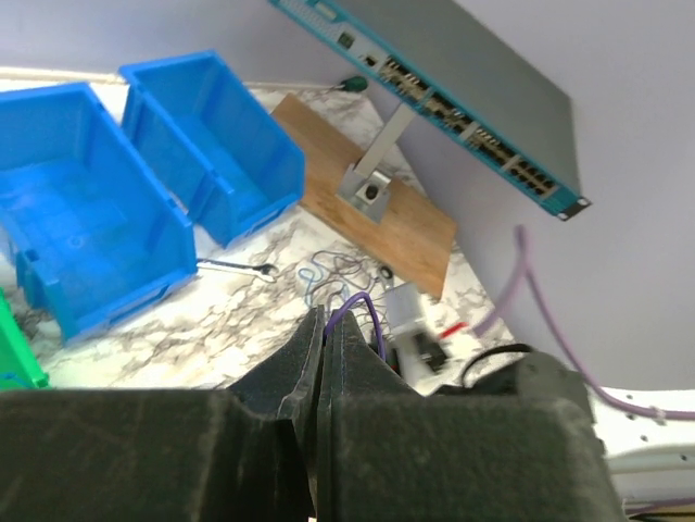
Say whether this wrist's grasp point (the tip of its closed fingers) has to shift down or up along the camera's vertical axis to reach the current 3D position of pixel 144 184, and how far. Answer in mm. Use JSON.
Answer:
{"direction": "up", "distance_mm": 109}

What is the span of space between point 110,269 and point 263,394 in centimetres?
50.3

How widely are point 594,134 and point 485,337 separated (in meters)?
0.41

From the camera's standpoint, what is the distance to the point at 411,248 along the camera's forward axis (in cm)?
80.5

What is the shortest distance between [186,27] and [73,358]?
0.49 metres

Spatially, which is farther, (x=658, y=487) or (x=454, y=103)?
(x=658, y=487)

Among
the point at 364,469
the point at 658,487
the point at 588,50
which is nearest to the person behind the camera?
the point at 364,469

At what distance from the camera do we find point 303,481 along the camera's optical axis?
0.07 m

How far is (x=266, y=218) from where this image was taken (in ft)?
1.99

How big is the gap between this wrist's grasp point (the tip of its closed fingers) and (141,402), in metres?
0.12

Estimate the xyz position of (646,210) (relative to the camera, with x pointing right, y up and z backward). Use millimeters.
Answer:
(481, 90, -683)

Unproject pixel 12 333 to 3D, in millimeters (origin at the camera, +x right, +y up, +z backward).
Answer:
(-289, -57, -360)

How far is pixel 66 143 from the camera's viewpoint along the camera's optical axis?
0.51m

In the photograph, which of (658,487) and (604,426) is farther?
(658,487)

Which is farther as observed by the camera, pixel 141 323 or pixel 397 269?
pixel 397 269

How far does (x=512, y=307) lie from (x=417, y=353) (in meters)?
0.68

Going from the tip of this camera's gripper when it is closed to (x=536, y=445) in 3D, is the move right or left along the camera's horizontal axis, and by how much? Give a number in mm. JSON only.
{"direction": "right", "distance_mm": 20}

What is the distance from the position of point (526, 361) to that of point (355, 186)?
1.793ft

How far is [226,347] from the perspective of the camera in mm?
539

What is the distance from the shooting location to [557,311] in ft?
2.71

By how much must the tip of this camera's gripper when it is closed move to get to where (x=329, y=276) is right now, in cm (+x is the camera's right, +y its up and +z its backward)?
(-2.7, 0.2, -53.4)

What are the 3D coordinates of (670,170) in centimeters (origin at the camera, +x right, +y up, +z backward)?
(49.3, 14.8, -64.8)

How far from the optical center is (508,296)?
0.89 meters

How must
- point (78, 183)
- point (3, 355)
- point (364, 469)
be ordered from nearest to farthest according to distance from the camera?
point (364, 469) → point (3, 355) → point (78, 183)

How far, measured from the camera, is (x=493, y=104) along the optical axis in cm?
53.8

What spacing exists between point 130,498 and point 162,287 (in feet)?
1.60

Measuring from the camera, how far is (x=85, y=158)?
52.6 centimetres
